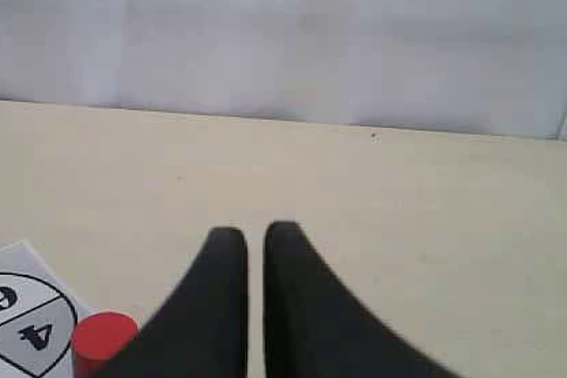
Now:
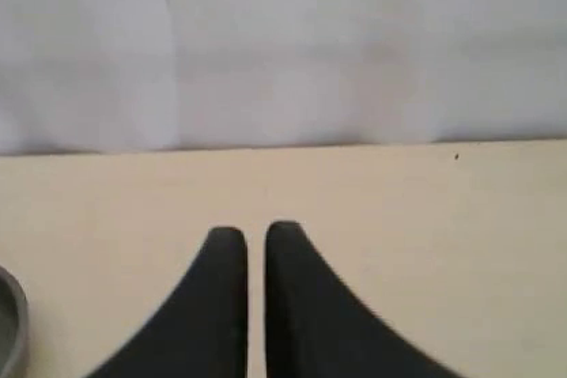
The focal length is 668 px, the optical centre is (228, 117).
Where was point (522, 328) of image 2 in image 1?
[420, 245]
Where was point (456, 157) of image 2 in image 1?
[374, 138]
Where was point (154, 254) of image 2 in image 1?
[78, 173]
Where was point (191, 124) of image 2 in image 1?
[129, 82]
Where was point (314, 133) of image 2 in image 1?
[245, 106]
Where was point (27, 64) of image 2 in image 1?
out of view
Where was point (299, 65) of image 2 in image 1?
[239, 31]
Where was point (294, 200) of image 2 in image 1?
[219, 150]
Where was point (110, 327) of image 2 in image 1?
[25, 216]
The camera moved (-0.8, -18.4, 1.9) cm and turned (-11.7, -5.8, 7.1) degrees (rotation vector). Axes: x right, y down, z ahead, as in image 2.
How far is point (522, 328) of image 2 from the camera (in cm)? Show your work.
Match in image 1: (420, 245)
Lens distortion: small
With the camera's turn undone = (420, 245) rotated by (11.7, 5.8, -7.1) degrees = (499, 80)
Shift in y = 80 − 328 = -248 px
Pixels from centre = 80 − 117 = -37 px
Depth = (focal length × move down − pixels from centre × move ahead) / shift = (668 × (-18.4) − (-37) × 1.9) / (-248) = (-12291.2 − (-70.3)) / (-248) = -12220.9 / (-248) = 49.3 cm
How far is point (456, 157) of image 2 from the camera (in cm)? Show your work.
Match in image 1: (374, 138)
Lens distortion: small
With the camera's turn undone = (374, 138) rotated by (11.7, 5.8, -7.1) degrees = (443, -24)
Shift in y = -24 − 157 = -181 px
Pixels from centre = -24 − 117 = -141 px
Depth = (focal length × move down − pixels from centre × move ahead) / shift = (668 × (-18.4) − (-141) × 1.9) / (-181) = (-12291.2 − (-267.9)) / (-181) = -12023.3 / (-181) = 66.4 cm
